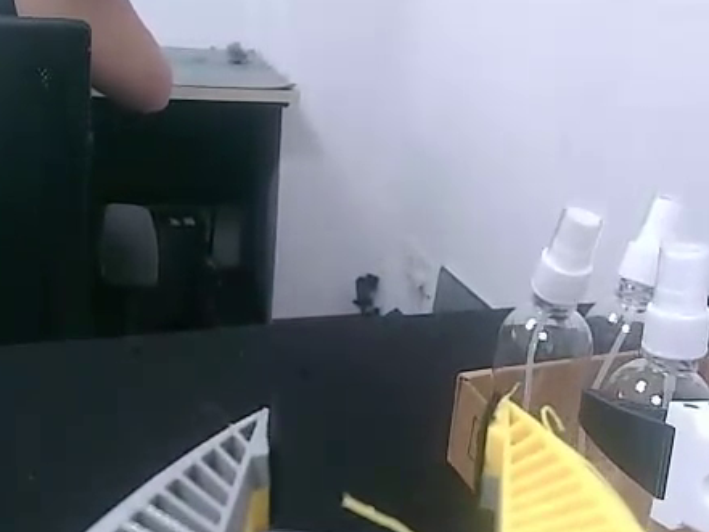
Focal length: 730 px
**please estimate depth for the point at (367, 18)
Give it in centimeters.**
about 156.2 cm

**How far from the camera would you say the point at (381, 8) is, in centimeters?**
about 154.6 cm

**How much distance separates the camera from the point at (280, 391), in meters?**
about 0.434 m

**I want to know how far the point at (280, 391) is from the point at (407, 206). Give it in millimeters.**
about 1159 mm

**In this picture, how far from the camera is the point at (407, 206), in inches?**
about 61.6 in

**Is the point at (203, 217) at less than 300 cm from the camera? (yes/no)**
yes

